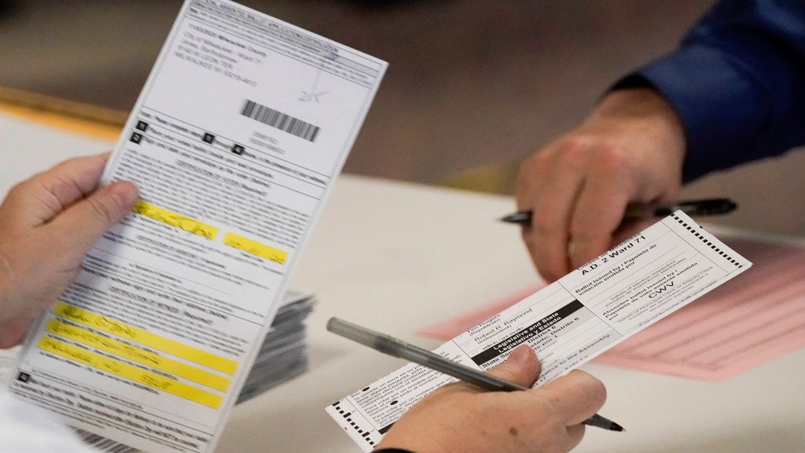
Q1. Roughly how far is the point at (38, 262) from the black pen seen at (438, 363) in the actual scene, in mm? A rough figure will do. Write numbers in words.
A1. two hundred four millimetres

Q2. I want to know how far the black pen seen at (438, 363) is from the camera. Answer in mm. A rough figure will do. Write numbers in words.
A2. five hundred forty millimetres

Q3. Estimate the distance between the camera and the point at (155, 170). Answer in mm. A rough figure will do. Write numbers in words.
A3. five hundred ninety-four millimetres

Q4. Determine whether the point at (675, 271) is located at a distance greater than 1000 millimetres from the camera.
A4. nope

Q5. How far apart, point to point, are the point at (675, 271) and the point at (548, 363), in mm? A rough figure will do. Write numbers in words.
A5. seventy-eight millimetres

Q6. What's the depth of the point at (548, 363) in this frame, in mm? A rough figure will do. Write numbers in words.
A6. five hundred fifty-nine millimetres

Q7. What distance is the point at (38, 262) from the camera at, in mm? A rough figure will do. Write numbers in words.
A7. five hundred eighty-three millimetres

